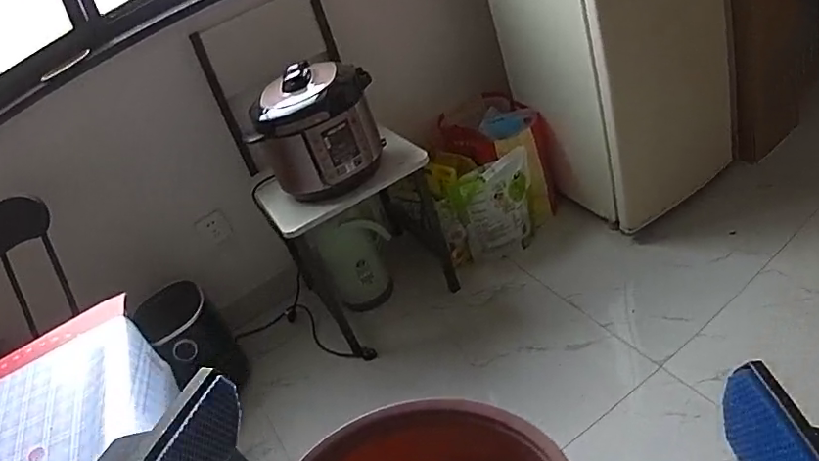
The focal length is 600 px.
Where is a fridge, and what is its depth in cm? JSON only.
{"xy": [614, 24], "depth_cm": 130.5}
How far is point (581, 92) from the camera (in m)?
1.48
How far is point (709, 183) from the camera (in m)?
1.75
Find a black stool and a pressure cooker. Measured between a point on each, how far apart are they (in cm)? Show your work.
Black stool: at (21, 219), depth ≈ 108.3 cm
Pressure cooker: at (314, 131), depth ≈ 124.4 cm
Offset in the image plane ≈ 71.9 cm
Depth offset = 124.4 - 108.3 = 16.1 cm
Distance = √(offset in the image plane² + depth offset²) = √(71.9² + 16.1²) = 73.7 cm
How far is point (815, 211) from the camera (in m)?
1.52
